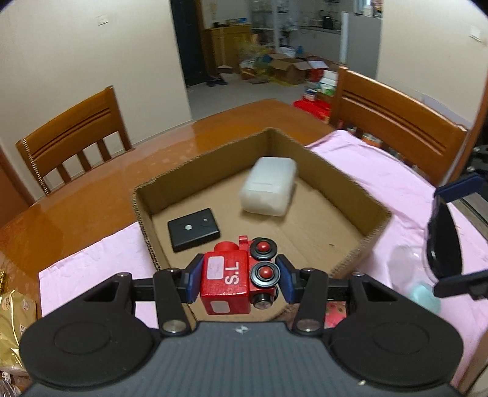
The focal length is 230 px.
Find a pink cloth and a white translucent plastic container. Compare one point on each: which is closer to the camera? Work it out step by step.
Pink cloth: pixel (389, 180), depth ≈ 36.5 cm
White translucent plastic container: pixel (265, 193), depth ≈ 29.0 cm
Comparison: 29.0 < 36.5
Closer to the camera: white translucent plastic container
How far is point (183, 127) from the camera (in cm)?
55.0
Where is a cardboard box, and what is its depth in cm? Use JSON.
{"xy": [332, 223], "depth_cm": 29.5}
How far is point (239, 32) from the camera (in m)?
2.890
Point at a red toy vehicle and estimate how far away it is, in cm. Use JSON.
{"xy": [239, 276], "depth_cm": 12.5}
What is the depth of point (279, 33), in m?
2.923
